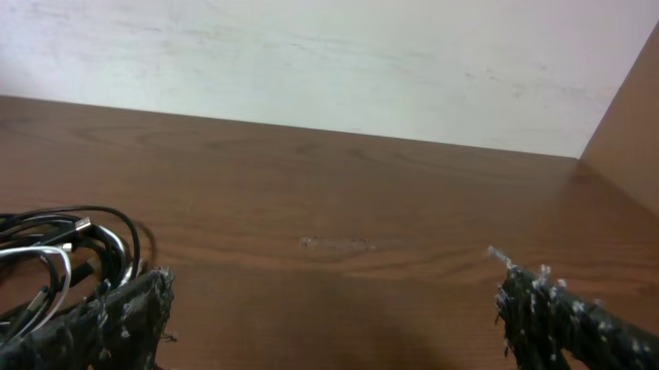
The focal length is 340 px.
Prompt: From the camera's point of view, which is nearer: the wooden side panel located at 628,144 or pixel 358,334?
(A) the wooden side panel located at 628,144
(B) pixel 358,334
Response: B

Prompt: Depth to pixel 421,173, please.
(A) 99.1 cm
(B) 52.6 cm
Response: B

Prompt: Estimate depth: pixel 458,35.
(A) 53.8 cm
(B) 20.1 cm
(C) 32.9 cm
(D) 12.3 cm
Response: A

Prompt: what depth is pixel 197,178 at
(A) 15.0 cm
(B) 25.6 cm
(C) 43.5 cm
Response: C

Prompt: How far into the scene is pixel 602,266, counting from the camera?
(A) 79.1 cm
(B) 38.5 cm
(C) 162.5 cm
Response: B

